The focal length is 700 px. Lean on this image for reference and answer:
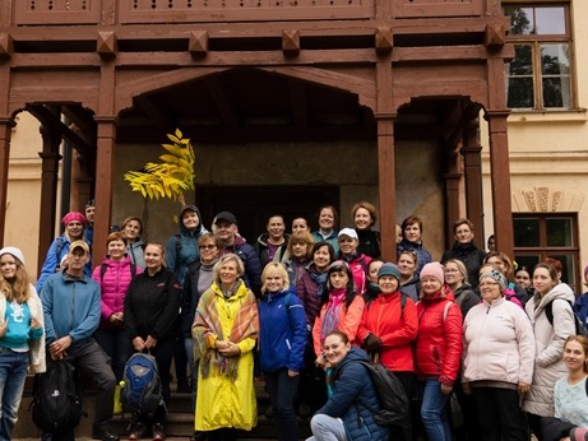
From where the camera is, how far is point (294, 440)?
6.00 metres

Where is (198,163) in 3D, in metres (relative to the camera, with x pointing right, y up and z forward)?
(-1.47, 0.87, 10.84)

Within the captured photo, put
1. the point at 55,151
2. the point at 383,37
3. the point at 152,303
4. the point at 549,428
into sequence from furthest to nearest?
the point at 55,151, the point at 383,37, the point at 152,303, the point at 549,428

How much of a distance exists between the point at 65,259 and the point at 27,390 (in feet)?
5.11

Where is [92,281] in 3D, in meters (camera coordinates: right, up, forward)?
(-1.85, -0.56, 6.45)

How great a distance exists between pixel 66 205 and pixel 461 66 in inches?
248

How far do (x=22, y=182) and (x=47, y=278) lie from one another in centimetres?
545

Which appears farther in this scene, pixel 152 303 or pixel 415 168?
pixel 415 168

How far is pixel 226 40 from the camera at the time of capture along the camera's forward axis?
8.19 m

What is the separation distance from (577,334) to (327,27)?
4.43m

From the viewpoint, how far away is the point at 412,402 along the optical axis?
5.93 meters

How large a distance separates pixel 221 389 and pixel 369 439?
1336mm

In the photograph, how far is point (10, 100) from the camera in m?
8.12

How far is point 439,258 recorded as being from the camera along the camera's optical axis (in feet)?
35.6

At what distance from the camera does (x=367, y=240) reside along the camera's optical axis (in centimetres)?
770

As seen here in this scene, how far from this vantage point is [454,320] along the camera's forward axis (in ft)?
18.6

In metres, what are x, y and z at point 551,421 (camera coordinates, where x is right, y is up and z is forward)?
(1.95, -1.52, 5.32)

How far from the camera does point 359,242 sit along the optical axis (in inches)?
293

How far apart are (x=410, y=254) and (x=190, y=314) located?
2.17 meters

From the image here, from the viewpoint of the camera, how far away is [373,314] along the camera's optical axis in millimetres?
5851

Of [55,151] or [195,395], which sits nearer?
[195,395]

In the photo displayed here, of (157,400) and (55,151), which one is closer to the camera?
(157,400)

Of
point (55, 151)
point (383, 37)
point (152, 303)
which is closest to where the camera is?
point (152, 303)
